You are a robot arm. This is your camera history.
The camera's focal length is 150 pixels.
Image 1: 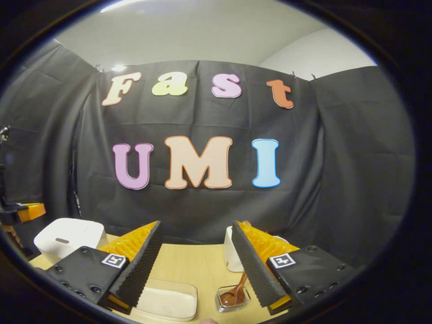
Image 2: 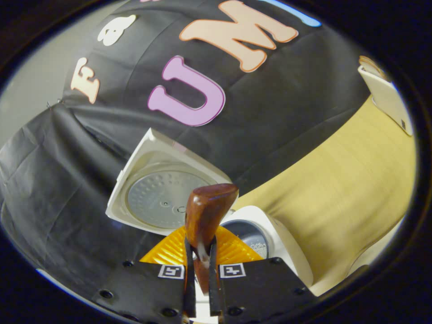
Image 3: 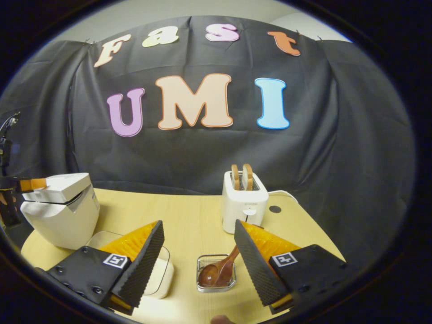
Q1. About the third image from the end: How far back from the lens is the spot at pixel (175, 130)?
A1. 29.7 inches

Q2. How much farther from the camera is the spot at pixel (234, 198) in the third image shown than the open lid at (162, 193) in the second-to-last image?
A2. 6.2 inches

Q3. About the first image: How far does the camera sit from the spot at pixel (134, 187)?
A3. 26.9 inches

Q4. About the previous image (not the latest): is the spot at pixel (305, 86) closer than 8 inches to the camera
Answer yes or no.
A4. no

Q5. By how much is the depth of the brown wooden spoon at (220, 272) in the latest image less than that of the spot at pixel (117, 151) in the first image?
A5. 18.3 inches

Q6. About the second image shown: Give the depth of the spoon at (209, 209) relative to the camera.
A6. 3.2 inches

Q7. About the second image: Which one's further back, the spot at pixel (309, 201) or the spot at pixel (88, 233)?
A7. the spot at pixel (88, 233)

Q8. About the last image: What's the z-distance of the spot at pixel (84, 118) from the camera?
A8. 22.3 inches

